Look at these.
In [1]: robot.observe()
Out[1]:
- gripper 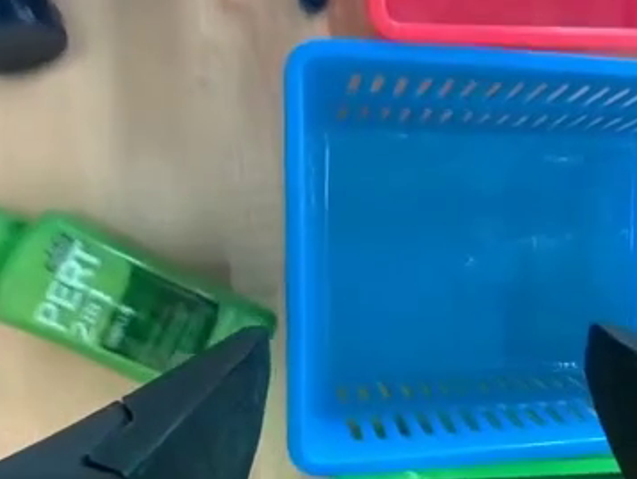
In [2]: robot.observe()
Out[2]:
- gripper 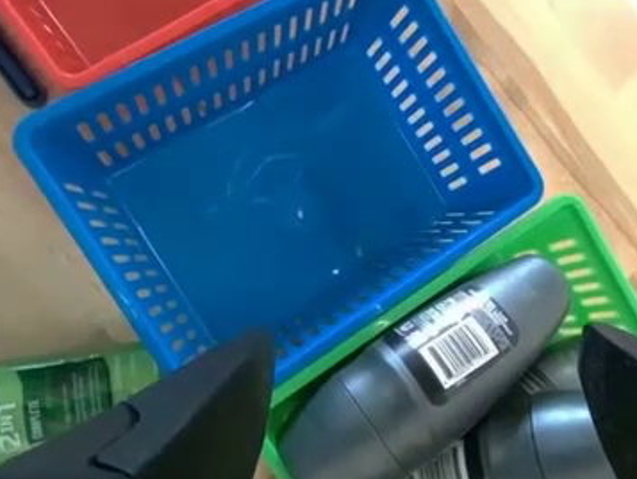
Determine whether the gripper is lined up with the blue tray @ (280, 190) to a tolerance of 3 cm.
no
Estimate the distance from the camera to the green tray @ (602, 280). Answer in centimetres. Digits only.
23.9
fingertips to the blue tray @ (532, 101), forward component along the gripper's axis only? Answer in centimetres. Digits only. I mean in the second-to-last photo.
9.5
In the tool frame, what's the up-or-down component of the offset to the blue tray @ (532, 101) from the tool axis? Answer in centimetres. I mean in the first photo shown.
up: 3.8
